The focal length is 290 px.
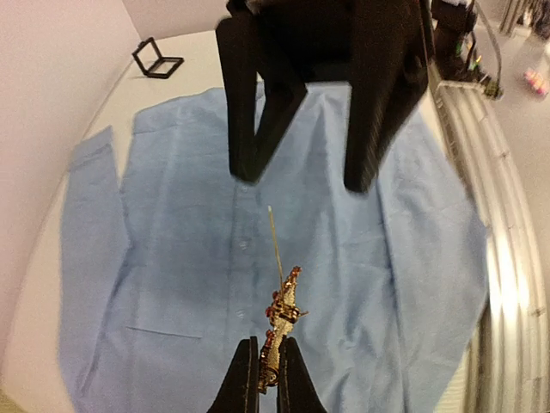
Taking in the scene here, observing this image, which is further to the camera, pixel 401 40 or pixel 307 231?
pixel 307 231

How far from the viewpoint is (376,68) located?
0.09 metres

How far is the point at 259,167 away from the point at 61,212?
19.73 inches

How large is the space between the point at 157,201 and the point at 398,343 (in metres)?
0.38

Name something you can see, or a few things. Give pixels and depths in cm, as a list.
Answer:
- brooch [282,314]: 9.8 cm

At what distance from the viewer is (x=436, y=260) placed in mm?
307

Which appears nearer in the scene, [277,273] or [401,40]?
[401,40]

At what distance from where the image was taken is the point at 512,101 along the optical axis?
403 millimetres

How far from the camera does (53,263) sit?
40.8 cm

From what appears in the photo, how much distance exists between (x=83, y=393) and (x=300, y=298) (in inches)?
12.89

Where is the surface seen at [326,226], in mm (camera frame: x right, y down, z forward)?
(71, 30, 340)

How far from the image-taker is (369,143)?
0.09 meters

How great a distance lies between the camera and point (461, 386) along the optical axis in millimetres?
236

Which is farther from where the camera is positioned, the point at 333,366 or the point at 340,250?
the point at 340,250

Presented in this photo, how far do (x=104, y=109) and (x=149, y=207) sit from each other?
0.35 m

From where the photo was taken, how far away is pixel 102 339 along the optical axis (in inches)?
12.88

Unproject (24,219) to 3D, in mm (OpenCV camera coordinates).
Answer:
(-465, 35, 427)

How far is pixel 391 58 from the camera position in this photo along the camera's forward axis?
3.37 inches
